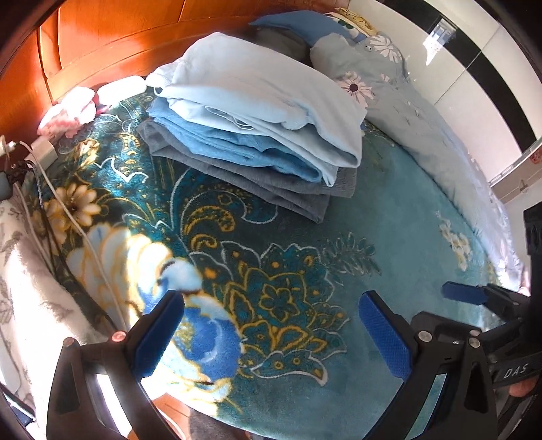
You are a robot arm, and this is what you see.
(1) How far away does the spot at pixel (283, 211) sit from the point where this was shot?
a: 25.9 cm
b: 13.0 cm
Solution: a
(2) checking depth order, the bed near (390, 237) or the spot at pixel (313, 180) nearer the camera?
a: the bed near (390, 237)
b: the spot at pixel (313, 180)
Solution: b
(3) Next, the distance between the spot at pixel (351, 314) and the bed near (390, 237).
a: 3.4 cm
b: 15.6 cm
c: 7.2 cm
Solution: b
